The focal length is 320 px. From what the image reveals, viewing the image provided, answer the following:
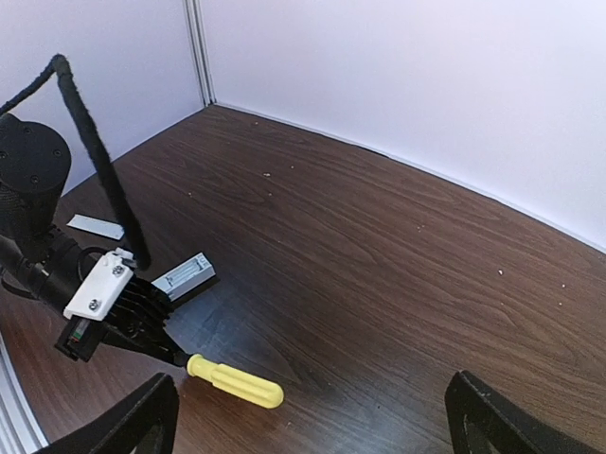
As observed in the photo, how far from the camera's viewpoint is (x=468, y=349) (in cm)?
32.0

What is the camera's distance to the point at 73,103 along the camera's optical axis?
0.091 meters

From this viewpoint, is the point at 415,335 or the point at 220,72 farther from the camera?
the point at 220,72

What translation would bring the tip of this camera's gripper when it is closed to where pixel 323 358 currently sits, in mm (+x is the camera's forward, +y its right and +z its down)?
(234, 15, 90)

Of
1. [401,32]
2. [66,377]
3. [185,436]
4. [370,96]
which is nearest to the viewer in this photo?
[185,436]

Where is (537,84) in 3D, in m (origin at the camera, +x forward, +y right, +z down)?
(0.372, 0.352, -0.215)

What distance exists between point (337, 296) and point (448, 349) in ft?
0.485

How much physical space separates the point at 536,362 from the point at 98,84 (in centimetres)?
93.5

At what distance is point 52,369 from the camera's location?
11.67 inches

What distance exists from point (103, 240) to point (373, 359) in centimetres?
44.7

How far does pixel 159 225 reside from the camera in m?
0.480

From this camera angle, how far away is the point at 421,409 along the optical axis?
0.277m

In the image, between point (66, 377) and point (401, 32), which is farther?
point (401, 32)

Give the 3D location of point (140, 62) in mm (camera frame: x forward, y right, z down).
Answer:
(639, -406, -394)

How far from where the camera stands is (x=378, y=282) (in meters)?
0.396

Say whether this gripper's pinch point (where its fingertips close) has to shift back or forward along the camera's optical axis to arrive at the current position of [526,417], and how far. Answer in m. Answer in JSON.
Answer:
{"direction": "back", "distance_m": 0.035}

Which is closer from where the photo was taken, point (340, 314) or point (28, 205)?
point (28, 205)

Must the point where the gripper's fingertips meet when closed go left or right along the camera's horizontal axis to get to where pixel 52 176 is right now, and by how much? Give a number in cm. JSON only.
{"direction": "left", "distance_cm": 15.2}

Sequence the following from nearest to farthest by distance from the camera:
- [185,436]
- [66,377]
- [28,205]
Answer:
1. [28,205]
2. [185,436]
3. [66,377]

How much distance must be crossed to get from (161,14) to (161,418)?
33.42 inches

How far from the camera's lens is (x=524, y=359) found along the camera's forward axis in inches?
11.79

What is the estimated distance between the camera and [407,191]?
522mm

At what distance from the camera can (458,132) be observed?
0.502 metres

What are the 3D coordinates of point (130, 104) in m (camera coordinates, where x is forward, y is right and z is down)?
(0.668, -0.435, -0.296)

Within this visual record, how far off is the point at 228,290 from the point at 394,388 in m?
0.230

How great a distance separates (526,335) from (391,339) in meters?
0.182

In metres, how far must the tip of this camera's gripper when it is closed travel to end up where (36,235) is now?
0.207
